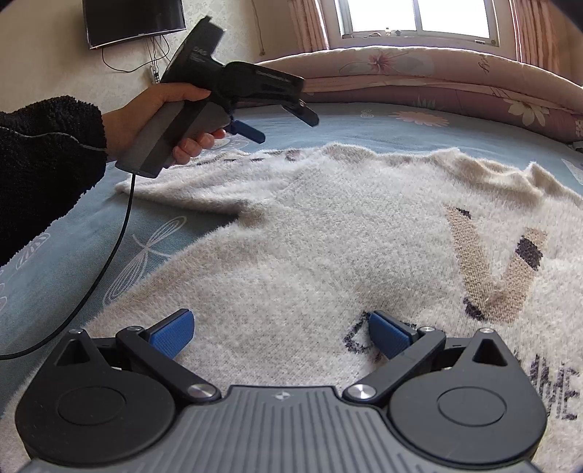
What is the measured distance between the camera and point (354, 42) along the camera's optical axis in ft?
6.055

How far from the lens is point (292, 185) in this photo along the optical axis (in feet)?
0.903

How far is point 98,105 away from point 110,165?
0.981 meters

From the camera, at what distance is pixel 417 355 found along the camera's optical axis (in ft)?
0.227

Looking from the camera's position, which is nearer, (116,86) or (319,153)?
(319,153)

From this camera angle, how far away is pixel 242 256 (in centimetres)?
20.2

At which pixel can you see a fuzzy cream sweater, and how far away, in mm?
[328,237], 205 mm

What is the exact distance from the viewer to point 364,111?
0.642 metres

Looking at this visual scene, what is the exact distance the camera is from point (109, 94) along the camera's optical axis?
1.247 m

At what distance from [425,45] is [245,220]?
2.410 metres

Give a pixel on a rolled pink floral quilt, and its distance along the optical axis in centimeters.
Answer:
[418, 69], 59.2 centimeters

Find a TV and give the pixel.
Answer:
(131, 18)

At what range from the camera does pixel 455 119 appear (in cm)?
52.9

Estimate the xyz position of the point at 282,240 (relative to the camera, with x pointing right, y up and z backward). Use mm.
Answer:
(-1, 7, -210)

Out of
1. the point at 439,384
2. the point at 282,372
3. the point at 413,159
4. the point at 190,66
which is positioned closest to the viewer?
the point at 439,384

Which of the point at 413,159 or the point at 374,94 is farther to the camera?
the point at 374,94

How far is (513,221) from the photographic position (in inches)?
6.99

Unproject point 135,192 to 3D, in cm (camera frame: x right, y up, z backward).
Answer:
(-23.4, 9.1, -38.0)

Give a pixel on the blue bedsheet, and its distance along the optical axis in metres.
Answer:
[364, 123], 0.512 metres

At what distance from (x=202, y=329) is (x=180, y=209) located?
0.673ft

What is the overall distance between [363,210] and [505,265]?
0.129 metres

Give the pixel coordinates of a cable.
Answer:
(108,262)
